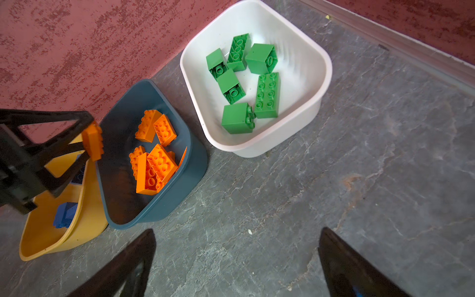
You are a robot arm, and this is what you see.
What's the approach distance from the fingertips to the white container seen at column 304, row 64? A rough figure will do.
0.19 meters
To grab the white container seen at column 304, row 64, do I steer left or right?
Right
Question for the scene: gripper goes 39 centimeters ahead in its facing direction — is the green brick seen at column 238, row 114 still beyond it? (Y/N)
N
